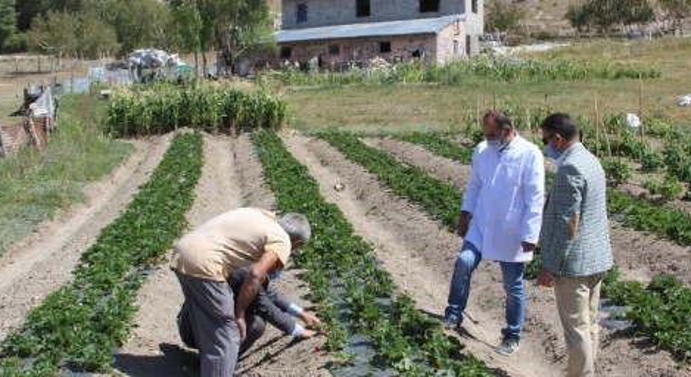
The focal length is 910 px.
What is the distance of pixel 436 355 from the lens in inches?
264

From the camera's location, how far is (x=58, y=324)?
278 inches

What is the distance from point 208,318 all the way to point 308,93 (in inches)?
1234

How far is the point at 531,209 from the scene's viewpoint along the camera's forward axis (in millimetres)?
7135

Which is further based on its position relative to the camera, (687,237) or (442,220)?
(442,220)

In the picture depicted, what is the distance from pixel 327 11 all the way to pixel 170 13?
35.6 ft

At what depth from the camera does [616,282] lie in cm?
898

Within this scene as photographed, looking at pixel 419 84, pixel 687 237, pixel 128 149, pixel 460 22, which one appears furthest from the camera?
pixel 460 22

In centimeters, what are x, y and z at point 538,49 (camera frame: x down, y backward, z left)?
(-814, -5360, -1129)

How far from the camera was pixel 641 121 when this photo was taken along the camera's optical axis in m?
21.9

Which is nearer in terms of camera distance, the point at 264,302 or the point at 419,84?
the point at 264,302

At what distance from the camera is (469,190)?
7.69m

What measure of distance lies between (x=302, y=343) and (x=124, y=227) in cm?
463

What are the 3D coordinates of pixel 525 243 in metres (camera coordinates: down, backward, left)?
(0.43, -7.11, -1.41)

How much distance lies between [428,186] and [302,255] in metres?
5.01

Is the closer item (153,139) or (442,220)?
(442,220)

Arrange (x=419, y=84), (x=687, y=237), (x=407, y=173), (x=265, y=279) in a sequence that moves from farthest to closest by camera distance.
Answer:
(x=419, y=84) → (x=407, y=173) → (x=687, y=237) → (x=265, y=279)

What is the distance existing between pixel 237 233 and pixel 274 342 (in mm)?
1871

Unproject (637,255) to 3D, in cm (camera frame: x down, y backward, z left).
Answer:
(80, -1081, -346)

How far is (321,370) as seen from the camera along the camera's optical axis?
697cm

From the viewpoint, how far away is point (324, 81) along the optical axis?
4101 centimetres

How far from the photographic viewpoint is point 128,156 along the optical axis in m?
22.9

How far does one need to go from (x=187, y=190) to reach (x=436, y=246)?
18.4ft
